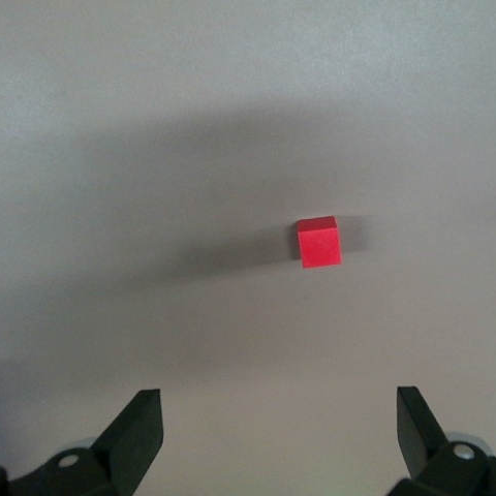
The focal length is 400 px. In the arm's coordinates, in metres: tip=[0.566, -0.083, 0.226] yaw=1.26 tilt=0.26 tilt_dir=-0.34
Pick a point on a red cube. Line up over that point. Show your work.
Red cube: pixel (317, 240)
Spot straight below the gripper: (293, 223)
Error right in the picture ≈ 0.022 m
Error up in the picture ≈ -0.006 m
Picture right, in the arm's axes = (cos(yaw), sin(yaw)) = (cos(1.26), sin(1.26)) = (0.306, 0.952)
Picture up, in the arm's axes = (-sin(yaw), cos(yaw)) = (-0.952, 0.306)
Move = error right · picture right + error up · picture up = 0.022 · (0.306, 0.952) + (-0.006) · (-0.952, 0.306) = (0.012, 0.019) m
Goal = tip + move = (0.566, -0.083) + (0.012, 0.019) = (0.578, -0.064) m
Distance to move = √(0.012² + 0.019²) = 0.022 m
Lined up to begin with (within 0.02 m)? 0.022 ≥ 0.02, so no
